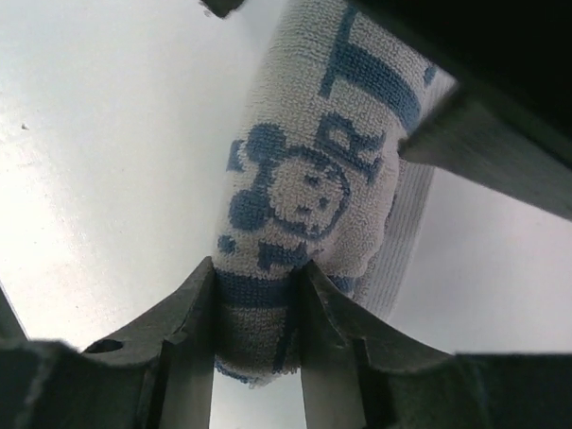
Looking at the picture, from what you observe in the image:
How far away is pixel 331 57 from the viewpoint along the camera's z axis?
4.48 inches

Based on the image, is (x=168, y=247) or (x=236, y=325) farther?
(x=168, y=247)

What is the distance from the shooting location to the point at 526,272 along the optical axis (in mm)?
205

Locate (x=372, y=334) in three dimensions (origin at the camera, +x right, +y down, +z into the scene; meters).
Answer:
(0.017, 0.024, 0.081)

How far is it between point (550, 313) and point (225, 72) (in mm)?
198

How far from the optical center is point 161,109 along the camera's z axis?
5.92 inches

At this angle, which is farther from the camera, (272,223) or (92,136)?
(92,136)

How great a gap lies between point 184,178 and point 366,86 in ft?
0.252

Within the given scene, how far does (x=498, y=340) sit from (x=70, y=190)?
20.7cm

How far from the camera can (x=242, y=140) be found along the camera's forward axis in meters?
0.119

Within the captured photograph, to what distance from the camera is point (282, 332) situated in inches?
4.77

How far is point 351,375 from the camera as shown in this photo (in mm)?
68

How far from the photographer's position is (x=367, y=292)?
17.6cm

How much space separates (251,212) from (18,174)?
3.58 inches

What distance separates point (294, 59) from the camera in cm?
11.5

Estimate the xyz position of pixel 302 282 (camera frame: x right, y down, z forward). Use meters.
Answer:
(0.005, 0.021, 0.124)

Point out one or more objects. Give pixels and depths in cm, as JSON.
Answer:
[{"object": "roll", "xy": [303, 180], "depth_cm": 11.5}]

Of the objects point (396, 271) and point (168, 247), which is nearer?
point (168, 247)
